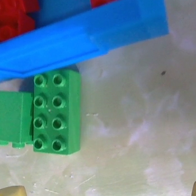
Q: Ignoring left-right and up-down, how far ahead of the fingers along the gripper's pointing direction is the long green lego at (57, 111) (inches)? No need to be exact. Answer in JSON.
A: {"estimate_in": 3}
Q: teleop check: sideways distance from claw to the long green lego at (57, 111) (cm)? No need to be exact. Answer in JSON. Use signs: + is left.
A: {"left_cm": 4}
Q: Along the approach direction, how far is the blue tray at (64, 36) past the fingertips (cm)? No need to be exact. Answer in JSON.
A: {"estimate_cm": 6}
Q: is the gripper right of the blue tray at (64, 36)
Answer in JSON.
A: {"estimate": true}
